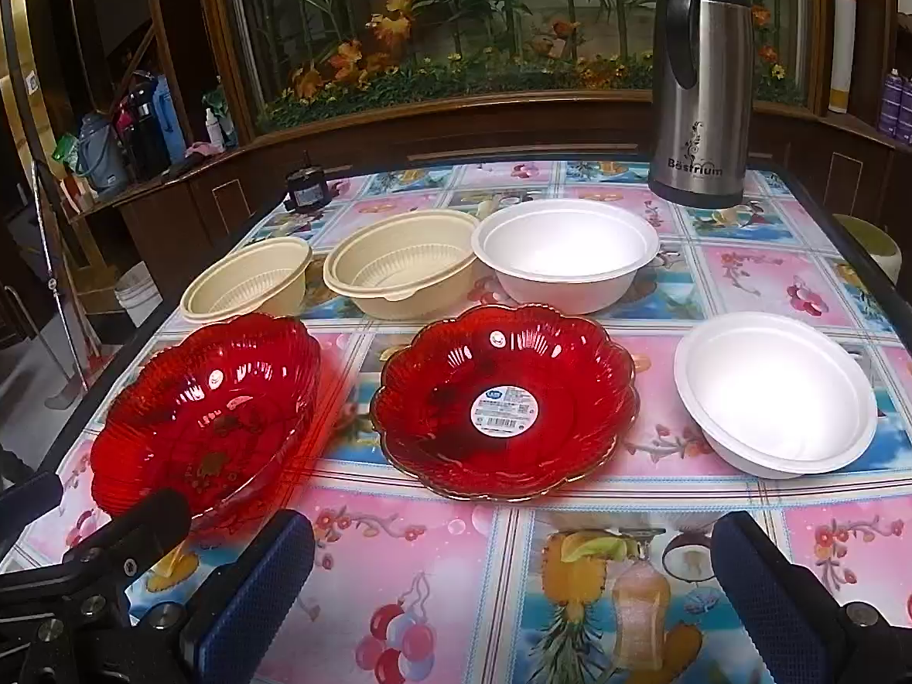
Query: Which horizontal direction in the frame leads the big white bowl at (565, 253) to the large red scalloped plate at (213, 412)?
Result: left
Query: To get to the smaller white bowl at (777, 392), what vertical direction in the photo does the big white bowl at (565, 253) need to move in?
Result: down
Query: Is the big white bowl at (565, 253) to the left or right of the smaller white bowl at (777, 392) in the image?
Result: left
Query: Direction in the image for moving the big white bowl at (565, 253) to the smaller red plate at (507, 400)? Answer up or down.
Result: down
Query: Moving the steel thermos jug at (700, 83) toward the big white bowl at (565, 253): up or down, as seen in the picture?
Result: down
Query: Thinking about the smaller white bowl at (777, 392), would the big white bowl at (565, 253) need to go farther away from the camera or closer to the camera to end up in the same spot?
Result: closer
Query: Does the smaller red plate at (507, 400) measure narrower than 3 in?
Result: no
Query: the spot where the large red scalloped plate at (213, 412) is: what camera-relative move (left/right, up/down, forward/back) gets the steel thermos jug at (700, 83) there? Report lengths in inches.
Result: 17.6 in left, 13.6 in down, 3.3 in back
